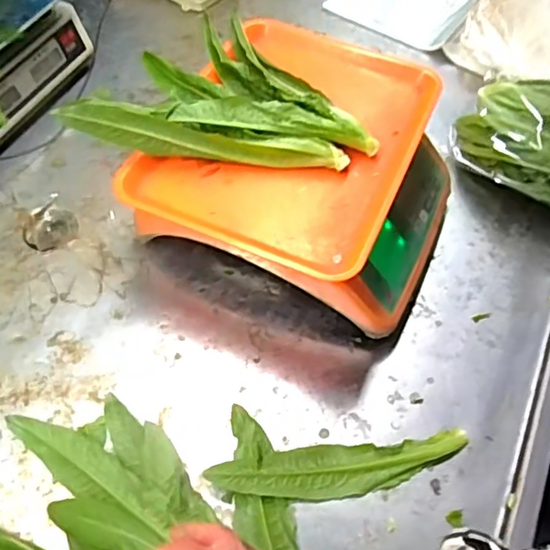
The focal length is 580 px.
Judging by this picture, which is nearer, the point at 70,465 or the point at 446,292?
the point at 70,465

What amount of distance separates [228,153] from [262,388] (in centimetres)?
22.2

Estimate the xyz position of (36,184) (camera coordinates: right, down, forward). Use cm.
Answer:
(-27.3, -10.3, 65.7)

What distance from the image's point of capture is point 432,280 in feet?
2.003

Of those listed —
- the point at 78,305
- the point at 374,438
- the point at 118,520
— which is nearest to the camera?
the point at 118,520

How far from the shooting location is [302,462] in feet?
1.654

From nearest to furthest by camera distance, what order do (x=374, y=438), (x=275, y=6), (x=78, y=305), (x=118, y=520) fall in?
1. (x=118, y=520)
2. (x=374, y=438)
3. (x=78, y=305)
4. (x=275, y=6)

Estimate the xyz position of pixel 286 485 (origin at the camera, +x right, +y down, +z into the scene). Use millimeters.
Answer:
(10, 179, 489)

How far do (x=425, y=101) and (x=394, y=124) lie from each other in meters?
0.045

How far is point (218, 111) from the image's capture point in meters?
0.525

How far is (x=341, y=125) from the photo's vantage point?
0.532 metres

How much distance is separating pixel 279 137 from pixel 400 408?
275 millimetres

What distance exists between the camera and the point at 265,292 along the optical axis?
1.965 feet

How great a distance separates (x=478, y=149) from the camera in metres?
0.659

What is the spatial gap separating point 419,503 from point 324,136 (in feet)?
1.097

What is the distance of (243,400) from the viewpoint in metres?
0.537

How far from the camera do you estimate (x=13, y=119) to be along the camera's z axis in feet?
2.207

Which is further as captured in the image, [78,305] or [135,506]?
[78,305]

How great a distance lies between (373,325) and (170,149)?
248 mm

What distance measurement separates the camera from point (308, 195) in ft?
1.732

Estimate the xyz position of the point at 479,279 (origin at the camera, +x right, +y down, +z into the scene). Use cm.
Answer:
(21.9, 0.5, 61.6)

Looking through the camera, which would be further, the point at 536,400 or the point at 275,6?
the point at 275,6

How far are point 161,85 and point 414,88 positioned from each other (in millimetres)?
259
